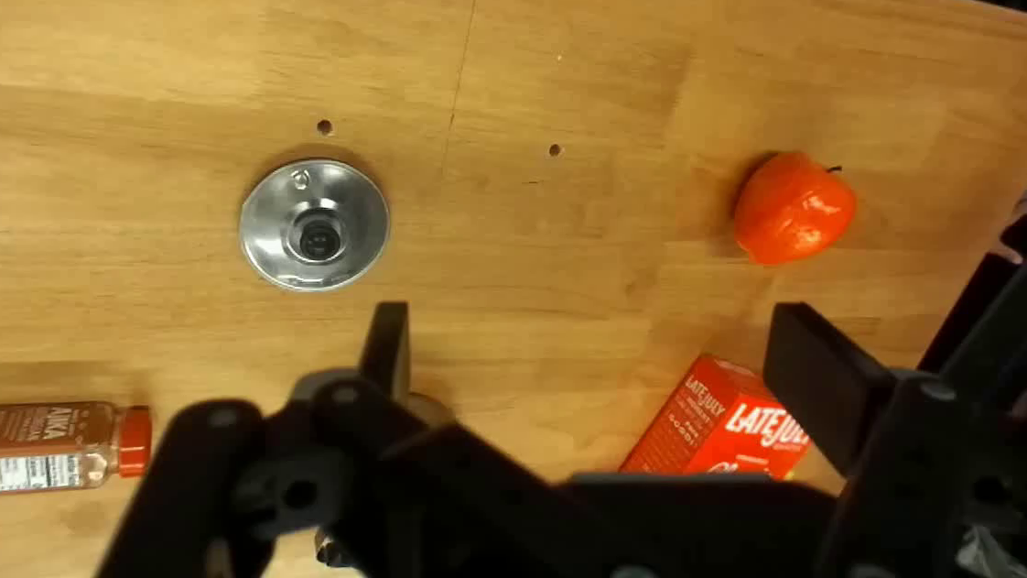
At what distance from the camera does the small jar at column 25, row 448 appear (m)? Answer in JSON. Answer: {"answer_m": 0.408}
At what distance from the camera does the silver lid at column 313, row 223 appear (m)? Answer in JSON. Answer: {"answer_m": 0.421}
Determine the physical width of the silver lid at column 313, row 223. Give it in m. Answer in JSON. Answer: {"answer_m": 0.093}
